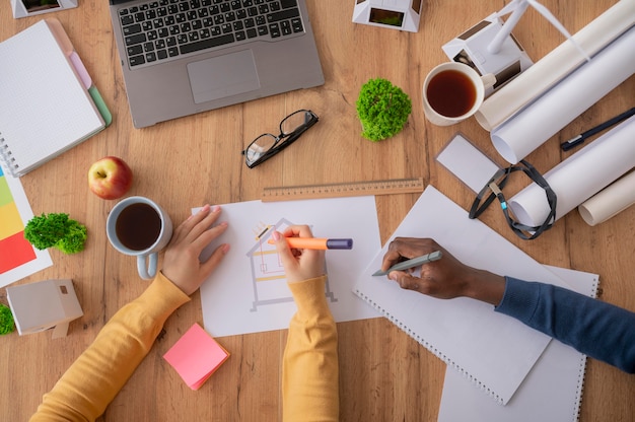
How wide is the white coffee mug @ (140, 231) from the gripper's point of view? 9.7 cm
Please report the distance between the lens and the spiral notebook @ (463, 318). 88.0 cm
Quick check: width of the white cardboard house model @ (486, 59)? 11.9 cm
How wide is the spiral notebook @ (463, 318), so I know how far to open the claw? 22.0 cm
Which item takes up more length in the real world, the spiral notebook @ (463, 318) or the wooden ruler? The spiral notebook
